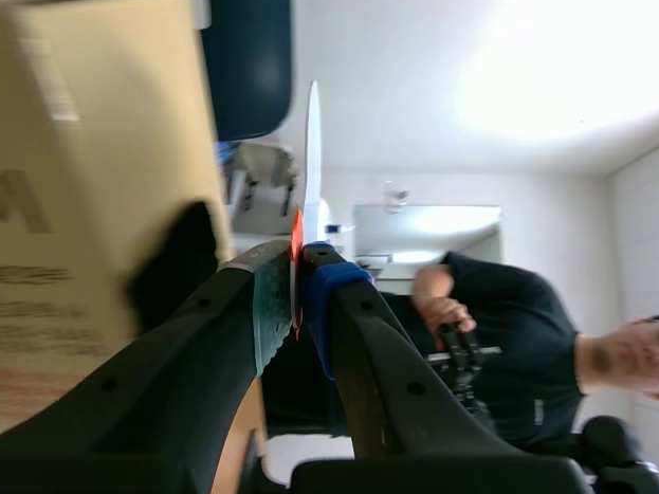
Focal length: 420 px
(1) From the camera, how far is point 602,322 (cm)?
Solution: 227.0 cm.
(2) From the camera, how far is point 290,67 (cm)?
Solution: 67.7 cm.
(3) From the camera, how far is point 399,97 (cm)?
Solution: 169.5 cm.
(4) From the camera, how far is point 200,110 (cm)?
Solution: 19.4 cm.
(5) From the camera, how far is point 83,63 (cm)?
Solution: 11.2 cm.
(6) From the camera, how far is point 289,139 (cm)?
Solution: 205.1 cm.
